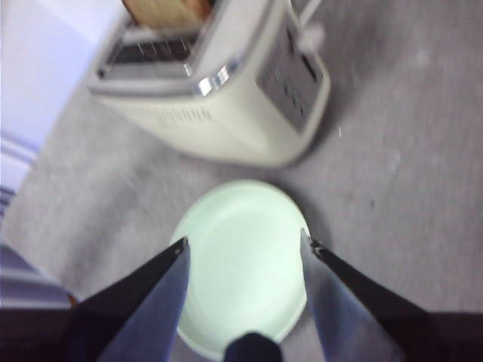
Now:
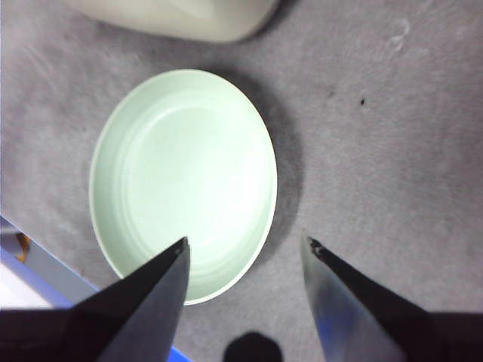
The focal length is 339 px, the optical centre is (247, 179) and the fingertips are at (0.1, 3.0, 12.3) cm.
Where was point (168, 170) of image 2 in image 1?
[227, 256]
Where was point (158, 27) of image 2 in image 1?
[224, 157]
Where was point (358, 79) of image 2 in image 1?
[368, 190]
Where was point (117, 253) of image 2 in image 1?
[185, 326]
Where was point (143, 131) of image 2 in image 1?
[208, 227]
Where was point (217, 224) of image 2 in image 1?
[262, 298]
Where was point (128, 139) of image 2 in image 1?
[196, 233]
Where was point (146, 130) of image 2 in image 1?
[211, 227]
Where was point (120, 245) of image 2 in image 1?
[187, 320]
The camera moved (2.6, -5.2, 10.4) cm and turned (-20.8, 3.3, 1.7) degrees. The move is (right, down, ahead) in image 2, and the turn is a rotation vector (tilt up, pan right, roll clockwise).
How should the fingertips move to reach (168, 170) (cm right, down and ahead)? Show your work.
Same point in image 1: (227, 256)
Lens distortion: small
With the camera's turn undone = (227, 256) rotated by (20.8, -3.3, -1.7) degrees = (208, 132)
Disparity in x = 208 - 168 = 40 px
Pixels from centre = 208 - 247 = -39 px
Depth = (focal length * move right - pixels from centre * move ahead) / disparity = (339 * 2.6 - (-39) * 10.4) / 40 = (881.4 - (-405.6)) / 40 = 1287 / 40 = 32.2 cm
Right of the camera = (x - centre x) * depth / focal length = (168 - 247) * 32.2 / 339 = -7.5 cm
Down from the camera = (y - centre y) * depth / focal length = (170 - 179) * 32.2 / 339 = -0.9 cm
Offset = (right, down, depth) - fingertips = (-7.5, -0.9, 32.2) - (0.1, 3.0, 12.3) = (-7.6, -3.9, 19.9) cm
Would closing now pinch that exact spot? no
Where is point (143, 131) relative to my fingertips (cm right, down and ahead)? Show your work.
Same point in image 1: (208, 227)
Lens distortion: small
With the camera's turn undone = (208, 227) rotated by (20.8, -3.3, -1.7) degrees = (187, 104)
Disparity in x = 187 - 143 = 44 px
Pixels from centre = 187 - 247 = -60 px
Depth = (focal length * move right - pixels from centre * move ahead) / disparity = (339 * 2.6 - (-60) * 10.4) / 44 = (881.4 - (-624)) / 44 = 1505.4 / 44 = 34.2 cm
Right of the camera = (x - centre x) * depth / focal length = (143 - 247) * 34.2 / 339 = -10.5 cm
Down from the camera = (y - centre y) * depth / focal length = (131 - 179) * 34.2 / 339 = -4.8 cm
Offset = (right, down, depth) - fingertips = (-10.5, -4.8, 34.2) - (0.1, 3.0, 12.3) = (-10.6, -7.8, 21.9) cm
Would closing now pinch that exact spot? no
